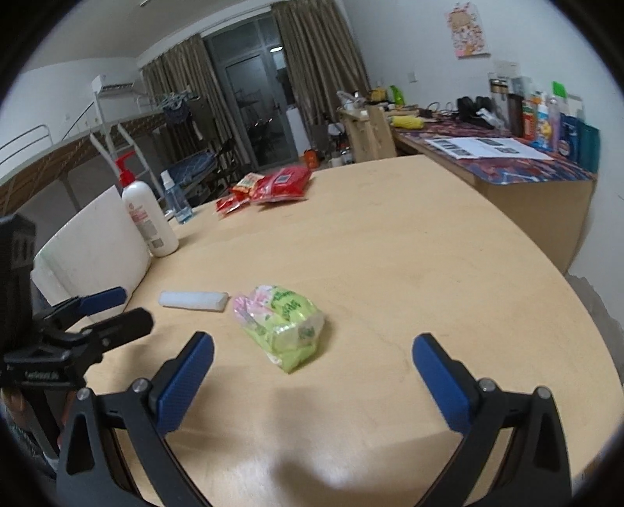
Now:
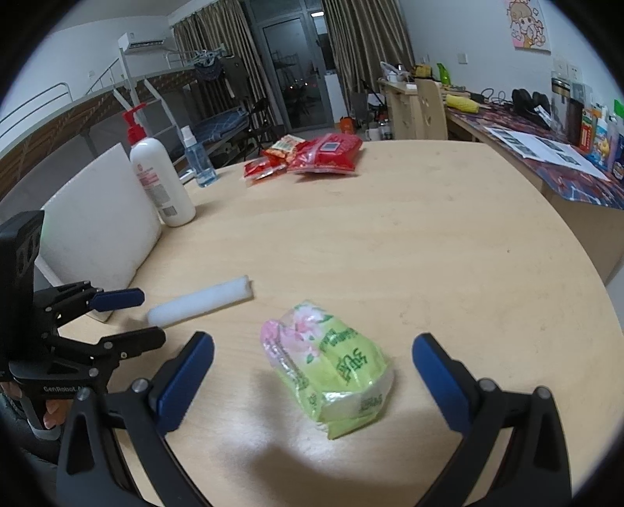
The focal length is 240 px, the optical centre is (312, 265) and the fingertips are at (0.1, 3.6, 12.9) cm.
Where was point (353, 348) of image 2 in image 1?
[291, 299]
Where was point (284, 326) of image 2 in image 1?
[248, 298]
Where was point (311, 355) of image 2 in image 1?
[268, 315]
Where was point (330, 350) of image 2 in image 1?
[276, 304]
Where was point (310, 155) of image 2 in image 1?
[267, 188]
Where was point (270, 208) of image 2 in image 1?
[239, 233]
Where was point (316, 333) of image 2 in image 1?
[268, 297]
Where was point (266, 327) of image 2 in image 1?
[236, 301]
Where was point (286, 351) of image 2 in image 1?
[251, 315]
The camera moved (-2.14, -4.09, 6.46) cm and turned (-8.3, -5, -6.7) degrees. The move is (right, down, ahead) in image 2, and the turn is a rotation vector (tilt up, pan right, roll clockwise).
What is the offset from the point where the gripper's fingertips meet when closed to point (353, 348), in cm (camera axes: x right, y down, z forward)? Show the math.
Match in image 1: (291, 299)
Lens distortion: small
Without the rotation = (291, 299) rotated by (8.3, 5, 6.7) degrees = (310, 263)
Parallax in y = 263 - 348 = -85 px
Pixels from centre = 263 - 265 = -2 px
Depth = (focal length * move down - pixels from centre * move ahead) / parallax = (240 * (-4.09) - (-2) * 6.46) / (-85) = (-981.6 - (-12.92)) / (-85) = -968.68 / (-85) = 11.4 cm
Right of the camera ~ 2.0 cm
Down from the camera ~ 4.2 cm
Offset = (right, down, depth) - fingertips = (2.0, 4.2, 11.4) - (0.1, 3.6, 12.9) = (1.9, 0.6, -1.5) cm
Between the fingers? yes
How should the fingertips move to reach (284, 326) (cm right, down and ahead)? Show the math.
Match in image 1: (248, 298)
Lens distortion: small
Without the rotation = (248, 298) rotated by (8.3, 5, 6.7) degrees = (269, 257)
Parallax in y = 257 - 326 = -69 px
Pixels from centre = 257 - 265 = -8 px
Depth = (focal length * move down - pixels from centre * move ahead) / parallax = (240 * (-4.09) - (-8) * 6.46) / (-69) = (-981.6 - (-51.68)) / (-69) = -929.92 / (-69) = 13.5 cm
Right of the camera = (x - centre x) * depth / focal length = (284 - 312) * 13.5 / 240 = -1.6 cm
Down from the camera = (y - centre y) * depth / focal length = (326 - 265) * 13.5 / 240 = 3.4 cm
Offset = (right, down, depth) - fingertips = (-1.6, 3.4, 13.5) - (0.1, 3.6, 12.9) = (-1.7, -0.2, 0.6) cm
Between the fingers? maybe
